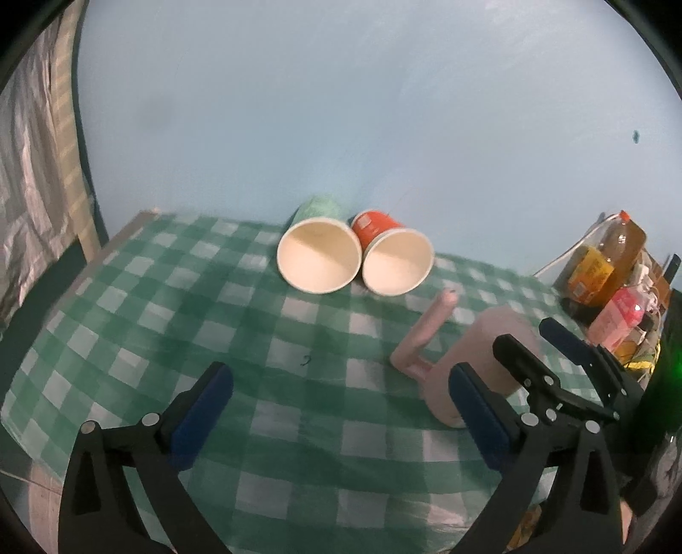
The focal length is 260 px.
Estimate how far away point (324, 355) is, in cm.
23.6
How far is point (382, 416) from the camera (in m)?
0.200
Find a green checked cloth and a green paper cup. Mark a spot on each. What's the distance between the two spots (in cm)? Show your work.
Green checked cloth: pixel (325, 453), depth ≈ 16.7 cm
Green paper cup: pixel (318, 251), depth ≈ 31.2 cm
Difference in the image plane ≈ 16.7 cm
Depth difference = 31.2 − 16.7 = 14.5 cm
Straight-line distance = √(difference in the image plane² + depth difference²) = √(16.7² + 14.5²) = 22.1 cm
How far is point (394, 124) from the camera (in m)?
0.299
